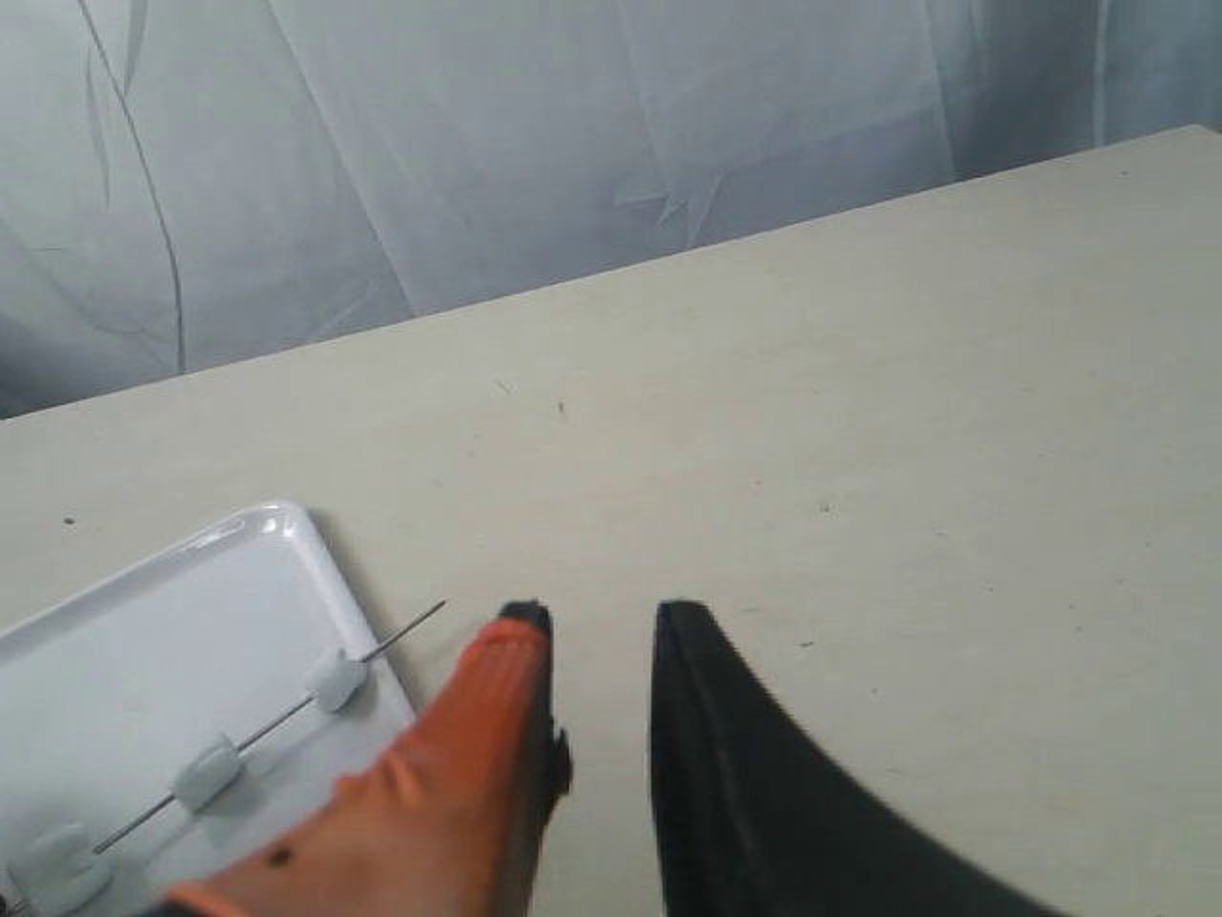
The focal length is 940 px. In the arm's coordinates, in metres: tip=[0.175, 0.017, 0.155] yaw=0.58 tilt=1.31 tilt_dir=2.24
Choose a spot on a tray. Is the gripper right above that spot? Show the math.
Tray: at (174, 633)
Going straight down, the gripper lands: below the picture
Offset right in the picture ≈ -0.269 m
Offset up in the picture ≈ 0.226 m
Picture right, in the arm's axes = (cos(yaw), sin(yaw)) = (cos(0.58), sin(0.58)) = (0.836, 0.548)
Picture up, in the arm's axes = (-sin(yaw), cos(yaw)) = (-0.548, 0.836)
Move = offset right × picture right + offset up × picture up = -0.269 × (0.836, 0.548) + 0.226 × (-0.548, 0.836) = (-0.349, 0.042) m
New position = tip + move = (0.175, 0.017) + (-0.349, 0.042) = (-0.174, 0.059) m
Length of the move = √((-0.349)² + 0.042²) = 0.352 m
Lined up (within 0.02 m)? 0.352 ≥ 0.02, so no
